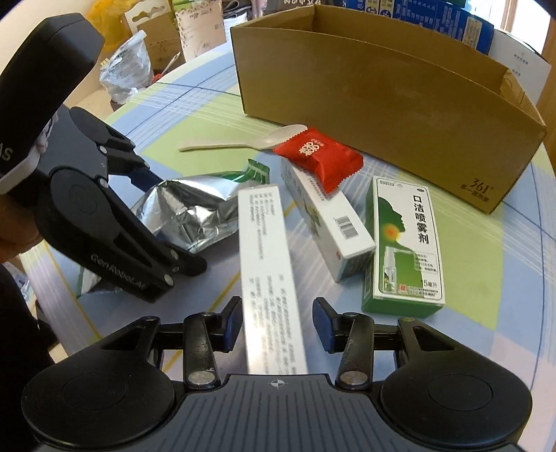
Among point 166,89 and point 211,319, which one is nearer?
point 211,319

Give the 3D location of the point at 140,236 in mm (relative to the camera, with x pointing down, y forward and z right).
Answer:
(-2, 128, -74)

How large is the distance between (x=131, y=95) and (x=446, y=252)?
1.093m

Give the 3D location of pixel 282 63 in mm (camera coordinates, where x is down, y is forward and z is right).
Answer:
(-175, 216, 7)

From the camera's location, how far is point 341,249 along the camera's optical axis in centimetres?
15.9

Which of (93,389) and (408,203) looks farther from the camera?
(408,203)

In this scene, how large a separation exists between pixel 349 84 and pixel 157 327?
23.7 cm

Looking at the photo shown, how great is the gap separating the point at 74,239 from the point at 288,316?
98 mm

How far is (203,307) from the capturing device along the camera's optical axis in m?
0.180

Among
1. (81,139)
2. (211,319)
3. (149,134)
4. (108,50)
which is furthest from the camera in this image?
(108,50)

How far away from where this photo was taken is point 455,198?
0.222 meters

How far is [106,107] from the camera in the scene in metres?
0.889

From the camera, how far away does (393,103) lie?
19.1 cm

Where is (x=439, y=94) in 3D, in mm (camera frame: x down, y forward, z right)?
(-119, 157, 134)

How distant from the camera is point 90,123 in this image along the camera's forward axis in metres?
0.133

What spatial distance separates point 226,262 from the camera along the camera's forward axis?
19.9 cm

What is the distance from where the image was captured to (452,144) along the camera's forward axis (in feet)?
0.604

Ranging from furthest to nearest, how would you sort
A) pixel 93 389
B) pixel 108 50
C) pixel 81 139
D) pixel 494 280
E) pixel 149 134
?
pixel 108 50
pixel 149 134
pixel 494 280
pixel 81 139
pixel 93 389

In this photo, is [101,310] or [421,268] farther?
[101,310]

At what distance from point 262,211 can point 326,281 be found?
8.8cm

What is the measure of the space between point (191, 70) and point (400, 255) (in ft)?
1.608

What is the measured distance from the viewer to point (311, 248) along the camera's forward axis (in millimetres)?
203

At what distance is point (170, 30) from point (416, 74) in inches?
42.83
